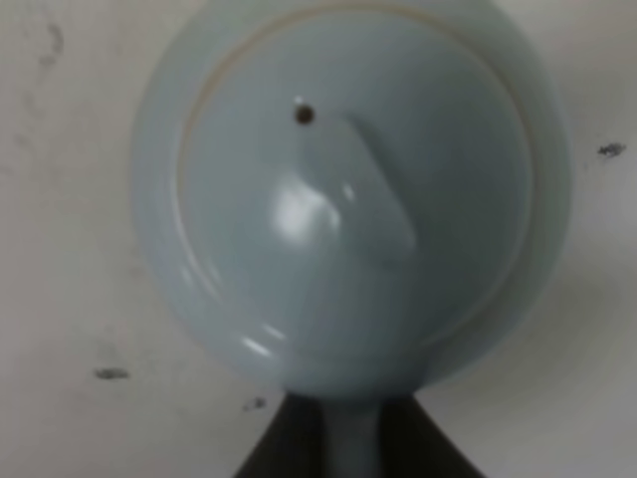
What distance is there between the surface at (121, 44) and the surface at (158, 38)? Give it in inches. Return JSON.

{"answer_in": 0.4}

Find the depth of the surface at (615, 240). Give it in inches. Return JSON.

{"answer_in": 9.9}

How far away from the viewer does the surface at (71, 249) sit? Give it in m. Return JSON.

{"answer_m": 0.215}

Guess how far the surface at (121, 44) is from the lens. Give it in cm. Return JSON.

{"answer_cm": 18.0}

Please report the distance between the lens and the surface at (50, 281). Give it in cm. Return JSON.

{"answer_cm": 22.1}

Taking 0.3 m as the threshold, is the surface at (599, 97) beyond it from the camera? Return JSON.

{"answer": false}

